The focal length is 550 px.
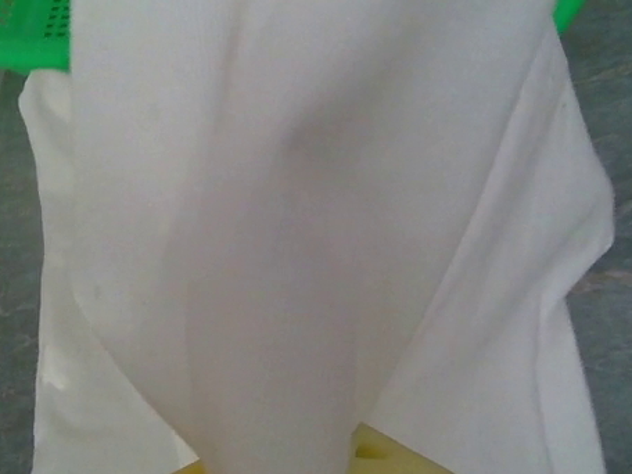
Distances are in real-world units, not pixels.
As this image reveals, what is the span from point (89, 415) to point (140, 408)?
23mm

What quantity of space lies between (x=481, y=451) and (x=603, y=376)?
127mm

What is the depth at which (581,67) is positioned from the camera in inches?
12.06

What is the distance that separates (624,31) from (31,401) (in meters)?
0.40

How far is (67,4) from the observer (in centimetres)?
37.3

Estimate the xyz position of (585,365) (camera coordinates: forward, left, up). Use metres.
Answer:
(0.272, -0.132, -0.063)

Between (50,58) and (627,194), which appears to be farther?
(627,194)

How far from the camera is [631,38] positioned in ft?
1.00

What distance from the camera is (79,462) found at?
228mm

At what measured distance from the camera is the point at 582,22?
1.023 ft

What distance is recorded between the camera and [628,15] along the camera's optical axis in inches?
12.13

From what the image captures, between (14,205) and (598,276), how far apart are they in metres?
0.35

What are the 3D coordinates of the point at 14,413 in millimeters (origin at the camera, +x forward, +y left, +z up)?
(319, 185, -109)

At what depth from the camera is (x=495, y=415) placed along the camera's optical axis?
18.2 centimetres

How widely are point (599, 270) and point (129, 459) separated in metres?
0.24

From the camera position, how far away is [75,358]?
0.24m

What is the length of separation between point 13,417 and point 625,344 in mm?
345

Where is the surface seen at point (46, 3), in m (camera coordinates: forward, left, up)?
(0.376, 0.189, 0.164)

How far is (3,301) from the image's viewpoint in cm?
33.7
